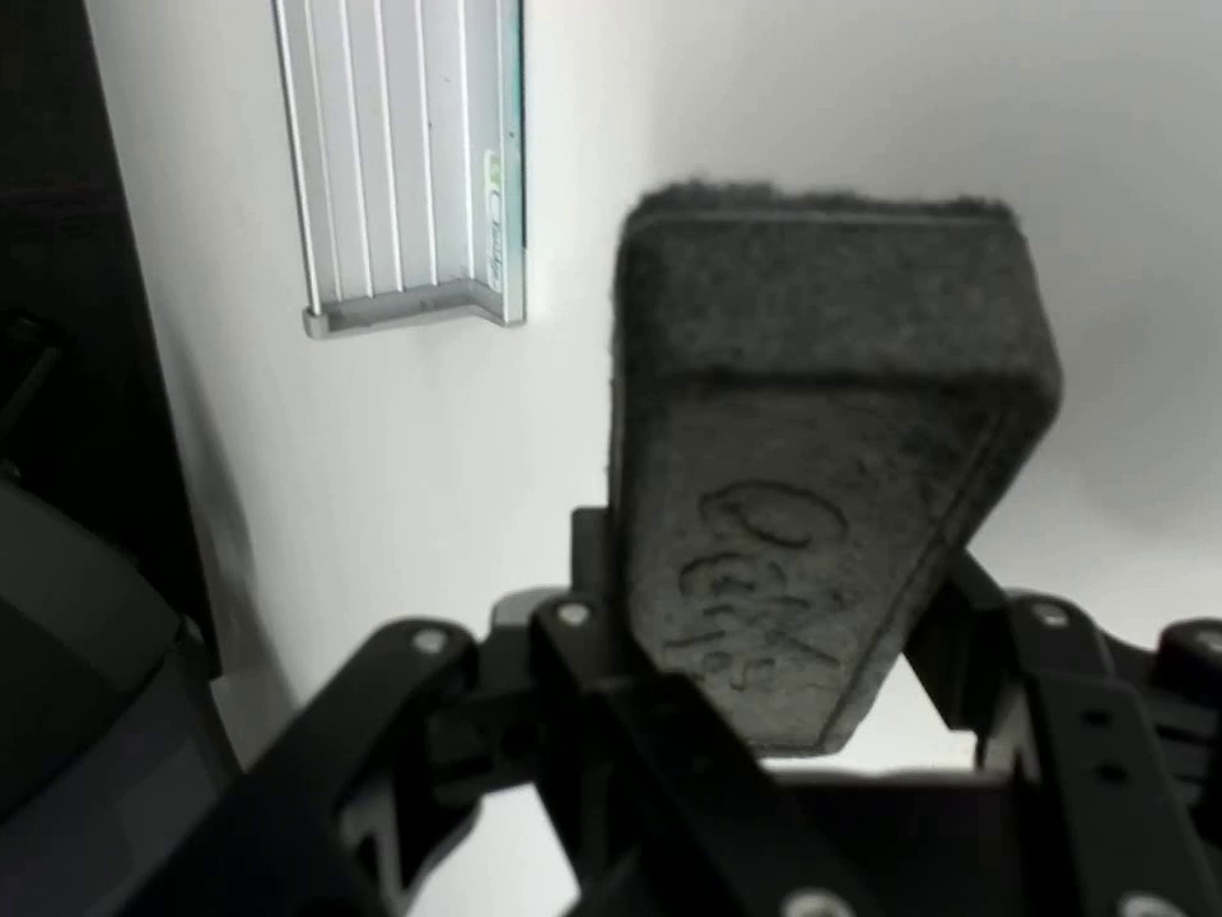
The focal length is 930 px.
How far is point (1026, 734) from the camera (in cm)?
9.6
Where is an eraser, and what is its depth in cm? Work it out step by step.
Location: (831, 298)
Opposite edges: (610, 467), (1014, 475)
Apparent span = sqrt((1014 - 610)^2 + (475 - 467)^2) = 404 px
Actual span ≈ 4.7 cm
Distance = focal length * actual span / apparent span = 930 * 4.7 / 404 = 10.8 cm
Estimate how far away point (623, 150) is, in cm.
28.7
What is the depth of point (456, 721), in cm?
11.3
